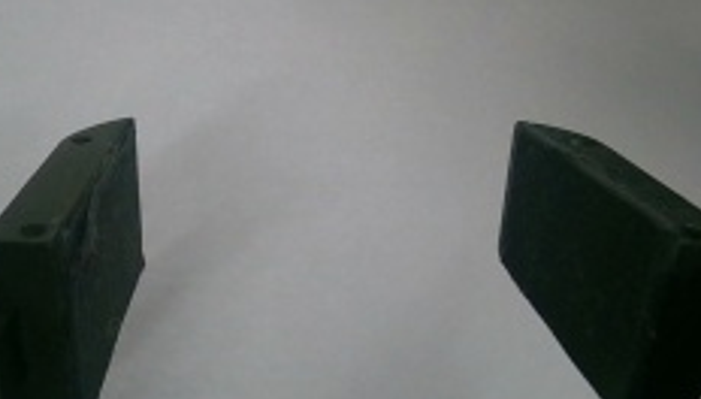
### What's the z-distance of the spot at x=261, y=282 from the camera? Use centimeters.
approximately 15.2 centimeters

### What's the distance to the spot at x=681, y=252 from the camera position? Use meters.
approximately 0.076 meters

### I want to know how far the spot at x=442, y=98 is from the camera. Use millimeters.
approximately 202 millimeters

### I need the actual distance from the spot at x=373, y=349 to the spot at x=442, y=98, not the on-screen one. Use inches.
approximately 3.2 inches

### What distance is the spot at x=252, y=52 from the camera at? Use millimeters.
approximately 175 millimeters

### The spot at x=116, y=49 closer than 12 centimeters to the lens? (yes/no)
no

